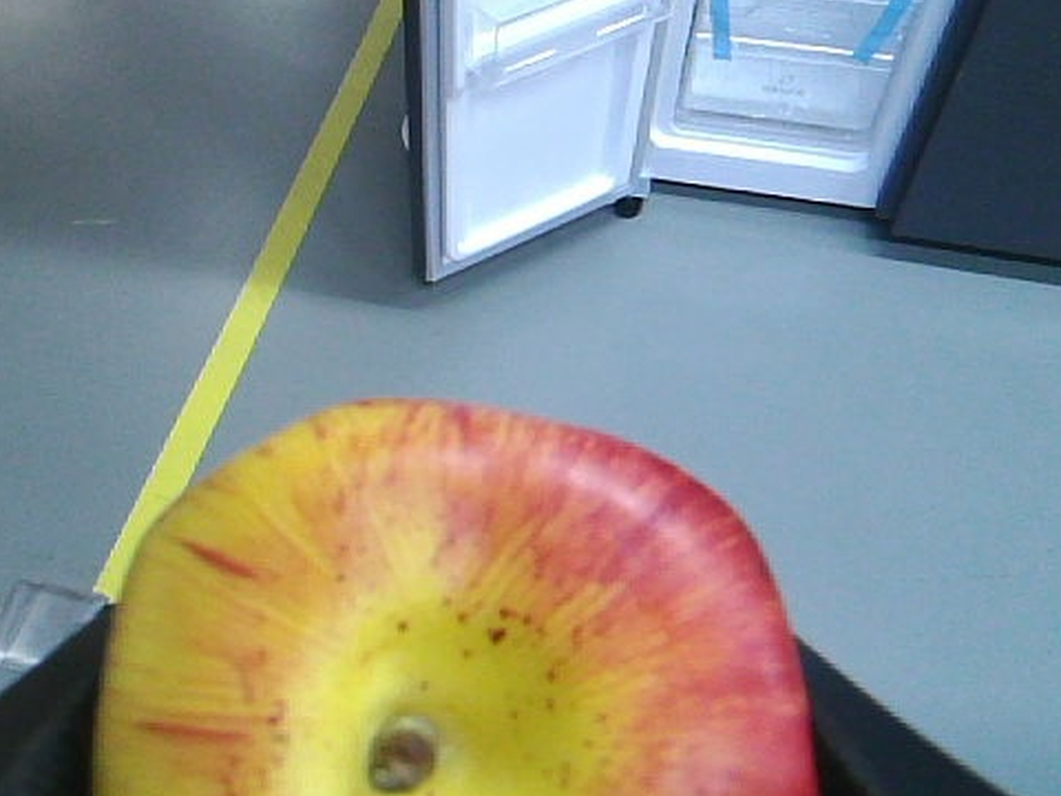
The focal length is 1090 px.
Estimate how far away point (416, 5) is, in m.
1.240
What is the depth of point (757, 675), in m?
0.094
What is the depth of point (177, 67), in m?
2.003
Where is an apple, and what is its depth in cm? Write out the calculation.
Pixel: (454, 706)
Edge pixels: (102, 690), (805, 690)
Apparent span = 805 − 102 = 703 px
Physical span ≈ 6.0 cm
Distance from the camera = focal length × physical span ÷ apparent span = 1090 × 6.0 ÷ 703 = 9.3 cm
